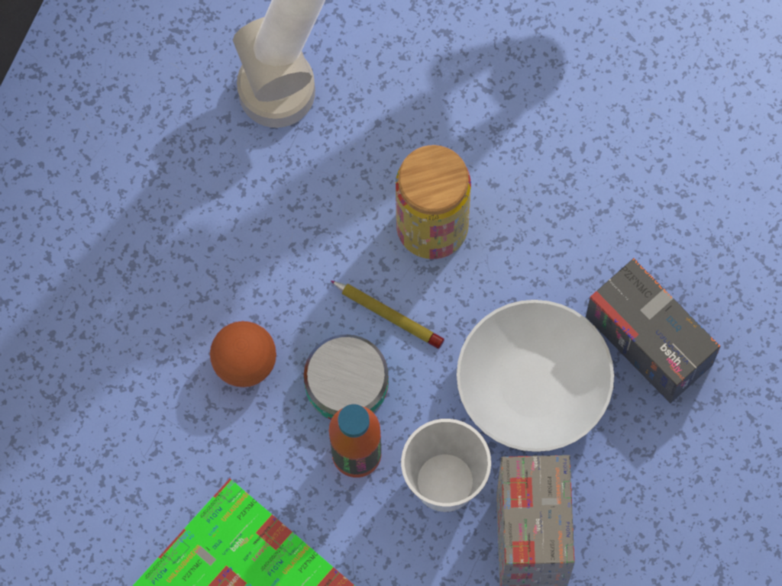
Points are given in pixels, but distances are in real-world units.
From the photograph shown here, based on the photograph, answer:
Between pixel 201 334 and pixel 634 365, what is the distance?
0.44 m

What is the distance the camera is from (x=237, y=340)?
2.64 m

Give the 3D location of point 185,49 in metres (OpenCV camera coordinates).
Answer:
(-0.216, -0.256, 2.803)

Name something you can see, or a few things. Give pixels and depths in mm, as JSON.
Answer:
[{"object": "cup", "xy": [446, 464], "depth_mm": 2668}, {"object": "bottle", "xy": [355, 441], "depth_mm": 2558}]

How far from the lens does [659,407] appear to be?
268.7 centimetres

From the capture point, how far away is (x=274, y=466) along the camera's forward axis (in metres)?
2.67

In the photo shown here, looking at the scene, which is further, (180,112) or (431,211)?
(180,112)

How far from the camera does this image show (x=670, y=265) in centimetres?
273.0

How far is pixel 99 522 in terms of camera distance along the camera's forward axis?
265.9 centimetres

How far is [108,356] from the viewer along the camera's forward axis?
8.884 feet

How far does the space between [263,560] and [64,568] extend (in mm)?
198

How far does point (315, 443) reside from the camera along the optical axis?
2.68 m

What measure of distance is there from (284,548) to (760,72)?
2.320ft

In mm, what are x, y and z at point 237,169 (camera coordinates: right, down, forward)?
(-160, -129, 2765)

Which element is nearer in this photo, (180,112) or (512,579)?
(512,579)

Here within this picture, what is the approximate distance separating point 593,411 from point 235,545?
14.94 inches

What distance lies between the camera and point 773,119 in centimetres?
277.5
